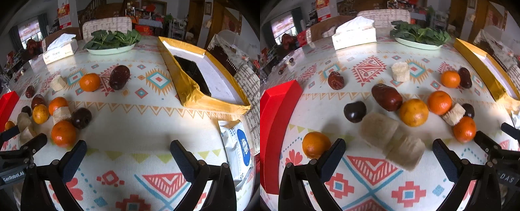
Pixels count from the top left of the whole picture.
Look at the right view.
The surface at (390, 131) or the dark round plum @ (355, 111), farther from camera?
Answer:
The dark round plum @ (355, 111).
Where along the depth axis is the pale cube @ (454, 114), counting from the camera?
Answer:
Around 10.6 centimetres.
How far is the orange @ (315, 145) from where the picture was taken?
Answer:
Around 8.1 centimetres.
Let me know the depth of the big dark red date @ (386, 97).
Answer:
Around 12.2 centimetres.
